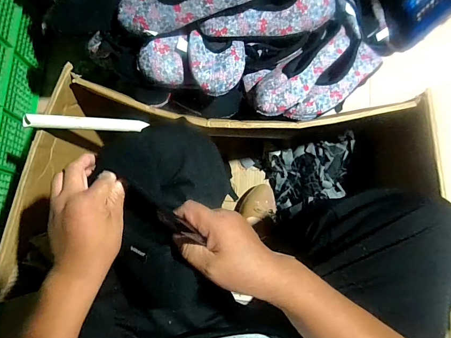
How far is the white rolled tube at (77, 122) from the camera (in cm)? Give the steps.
Endpoints: (22, 120), (148, 126)
Physical size ≈ 23.9 cm
Size in pixels = √((148 − 22)² + (126 − 120)²) = 126 px
Focal length ≈ 310 px
Distance = focal length × physical size / size in pixels = 310 × 23.9 / 126 = 58.8 cm
